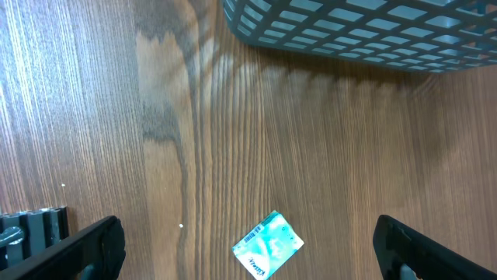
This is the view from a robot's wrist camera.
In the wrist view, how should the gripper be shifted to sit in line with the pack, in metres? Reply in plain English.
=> Pointing the fingers straight at the pack calls for a shift of 0.023 m right and 0.177 m down.
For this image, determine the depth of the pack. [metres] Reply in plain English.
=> Seen from the camera, the pack lies at a depth of 0.307 m.
